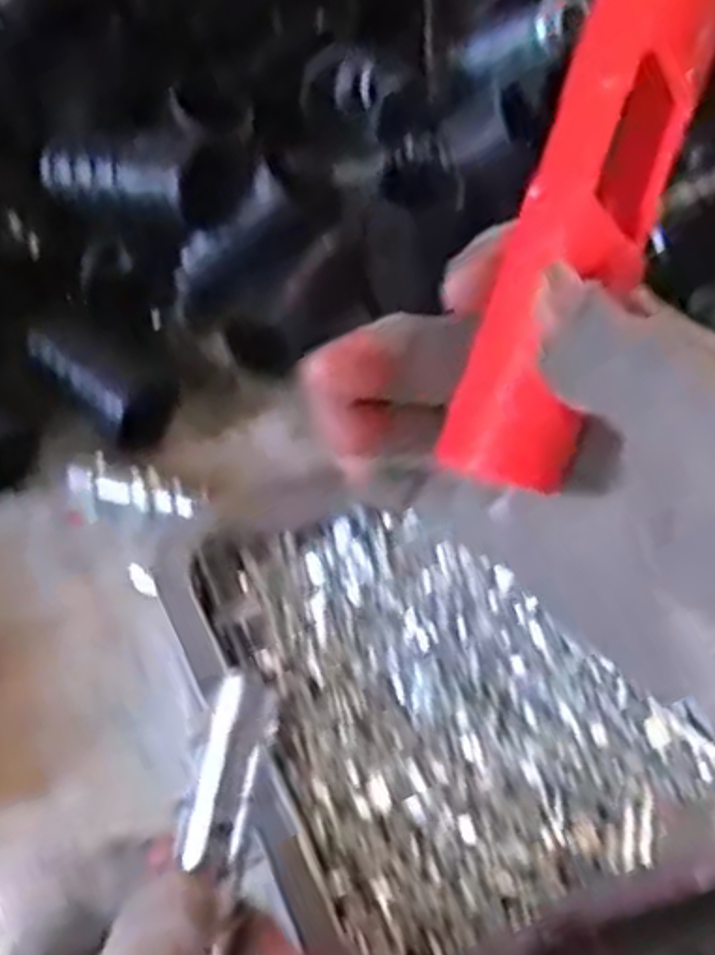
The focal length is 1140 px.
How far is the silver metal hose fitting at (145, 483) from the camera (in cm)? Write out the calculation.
Edge pixels: (64, 472), (206, 509)
True size ~ 5.5 cm
Size in pixels = sqrt((206 - 64)**2 + (509 - 472)**2) = 147 px
Depth = focal length * true size / size in pixels = 1140 * 5.5 / 147 = 42.7 cm
